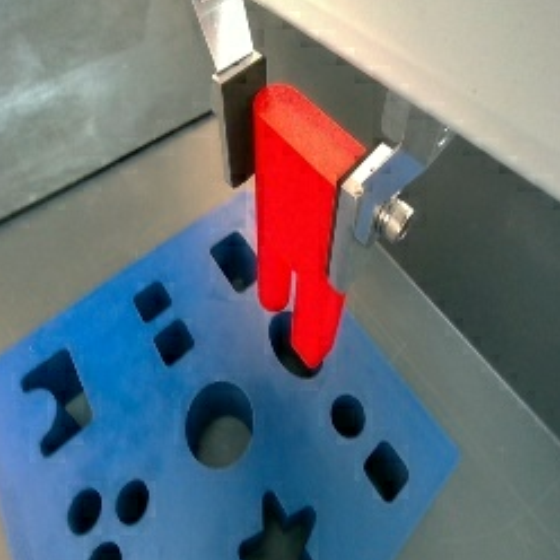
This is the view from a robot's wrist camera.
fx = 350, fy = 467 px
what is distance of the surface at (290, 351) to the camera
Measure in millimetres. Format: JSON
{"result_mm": 294}
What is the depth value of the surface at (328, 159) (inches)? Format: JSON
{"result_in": 4.7}
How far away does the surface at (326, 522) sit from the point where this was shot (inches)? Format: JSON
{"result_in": 7.9}
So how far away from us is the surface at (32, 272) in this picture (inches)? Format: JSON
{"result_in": 12.9}
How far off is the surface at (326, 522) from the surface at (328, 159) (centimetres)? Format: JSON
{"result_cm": 15.7}
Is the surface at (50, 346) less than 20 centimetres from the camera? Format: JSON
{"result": false}
